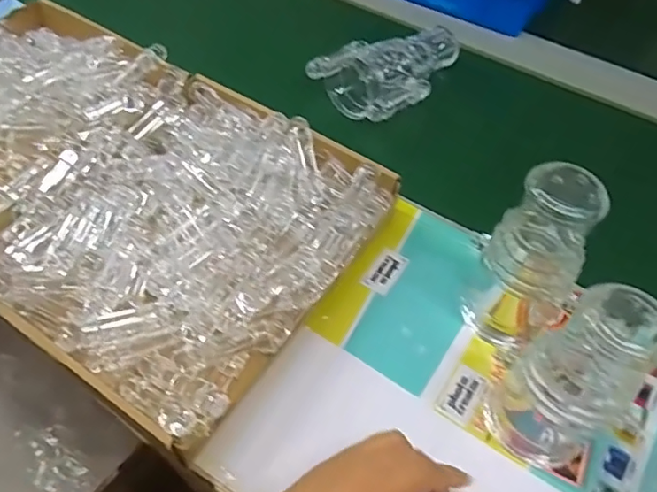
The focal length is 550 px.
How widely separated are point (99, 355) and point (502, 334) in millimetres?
342

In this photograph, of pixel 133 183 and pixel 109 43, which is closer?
pixel 133 183

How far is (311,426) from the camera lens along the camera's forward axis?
0.46 metres

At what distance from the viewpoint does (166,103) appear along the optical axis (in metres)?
0.56

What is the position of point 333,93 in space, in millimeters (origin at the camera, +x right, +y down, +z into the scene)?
(6, -186, 675)

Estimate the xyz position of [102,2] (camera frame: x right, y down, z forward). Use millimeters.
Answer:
(-478, -516, 1171)

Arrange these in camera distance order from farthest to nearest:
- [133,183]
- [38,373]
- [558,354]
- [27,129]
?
[38,373] > [27,129] > [133,183] > [558,354]

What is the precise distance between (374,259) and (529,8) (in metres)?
0.47

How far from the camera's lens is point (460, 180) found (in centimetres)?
80.1

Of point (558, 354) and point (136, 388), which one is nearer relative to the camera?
point (558, 354)

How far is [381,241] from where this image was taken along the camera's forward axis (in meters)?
0.56

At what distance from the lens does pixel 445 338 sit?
0.50 meters

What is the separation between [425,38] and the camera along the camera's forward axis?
71.2 centimetres

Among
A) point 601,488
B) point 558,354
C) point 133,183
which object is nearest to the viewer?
point 558,354

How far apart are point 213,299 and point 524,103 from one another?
0.52m

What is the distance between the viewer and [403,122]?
77.5cm

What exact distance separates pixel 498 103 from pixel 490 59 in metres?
0.06

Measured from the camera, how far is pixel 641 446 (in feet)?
1.46

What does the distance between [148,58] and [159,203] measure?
0.696 ft

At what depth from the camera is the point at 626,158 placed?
726 mm

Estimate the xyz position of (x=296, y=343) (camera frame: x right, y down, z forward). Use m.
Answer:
(-0.029, 0.087, 0.492)

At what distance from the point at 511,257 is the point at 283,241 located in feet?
0.63

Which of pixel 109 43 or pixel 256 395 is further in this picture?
pixel 109 43
